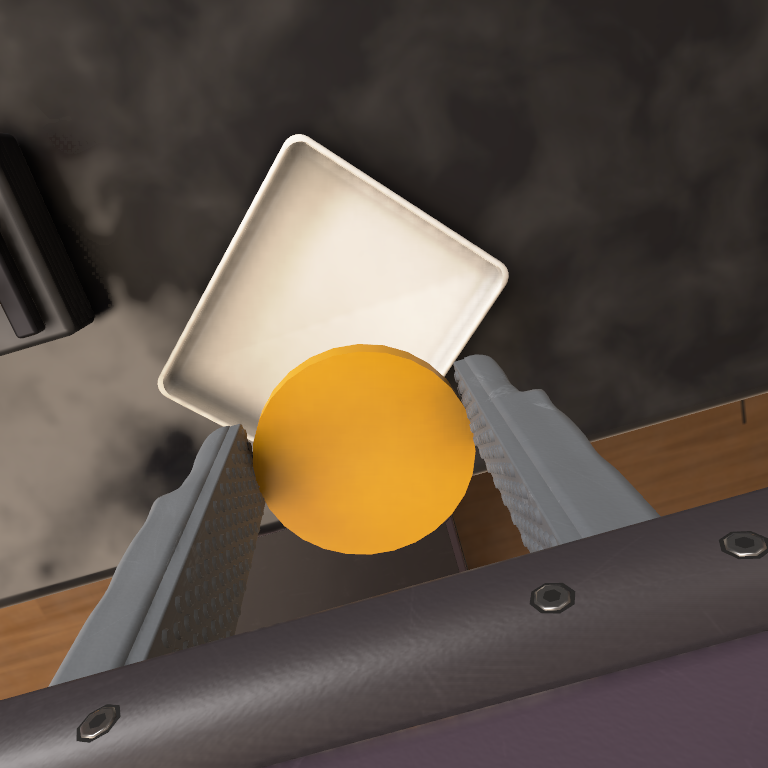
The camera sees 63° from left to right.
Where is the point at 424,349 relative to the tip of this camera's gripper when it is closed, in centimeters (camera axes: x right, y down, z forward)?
(2.8, -3.1, 13.6)

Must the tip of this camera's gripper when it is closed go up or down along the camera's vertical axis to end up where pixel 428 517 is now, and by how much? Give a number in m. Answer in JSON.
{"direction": "down", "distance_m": 0.027}

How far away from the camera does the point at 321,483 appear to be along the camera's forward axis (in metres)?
0.181

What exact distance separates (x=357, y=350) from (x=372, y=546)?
2.41 inches

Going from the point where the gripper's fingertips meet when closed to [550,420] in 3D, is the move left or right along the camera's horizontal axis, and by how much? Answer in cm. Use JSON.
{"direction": "right", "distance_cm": 4.2}

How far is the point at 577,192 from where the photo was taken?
30.4 centimetres

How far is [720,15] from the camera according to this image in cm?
28.3

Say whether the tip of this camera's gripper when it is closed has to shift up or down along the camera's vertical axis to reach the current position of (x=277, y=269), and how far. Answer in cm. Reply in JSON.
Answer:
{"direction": "up", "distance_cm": 6.9}

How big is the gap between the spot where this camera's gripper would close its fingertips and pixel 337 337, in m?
0.137

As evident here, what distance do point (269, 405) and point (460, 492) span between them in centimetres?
6.2

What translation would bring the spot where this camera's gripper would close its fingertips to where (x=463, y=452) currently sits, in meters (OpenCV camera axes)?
(0.031, 0.007, -0.004)

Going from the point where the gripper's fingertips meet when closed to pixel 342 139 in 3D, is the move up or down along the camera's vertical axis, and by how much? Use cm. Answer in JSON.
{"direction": "up", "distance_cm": 12.6}

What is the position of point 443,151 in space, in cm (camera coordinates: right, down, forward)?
(2.8, -10.9, 29.4)

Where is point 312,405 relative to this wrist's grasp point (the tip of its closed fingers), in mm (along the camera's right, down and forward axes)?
(-12, -7, -12)

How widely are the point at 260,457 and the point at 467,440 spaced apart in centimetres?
5.9

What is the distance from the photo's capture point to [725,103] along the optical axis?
0.968ft

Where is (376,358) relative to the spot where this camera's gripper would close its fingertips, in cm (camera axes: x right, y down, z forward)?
(0.6, -2.0, -1.5)

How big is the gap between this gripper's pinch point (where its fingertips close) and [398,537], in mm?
36

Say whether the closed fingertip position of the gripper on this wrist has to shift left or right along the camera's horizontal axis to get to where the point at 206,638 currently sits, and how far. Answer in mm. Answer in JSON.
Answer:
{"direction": "left", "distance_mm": 25}

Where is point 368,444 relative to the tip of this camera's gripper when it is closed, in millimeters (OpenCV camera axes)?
(3, 4, -7)
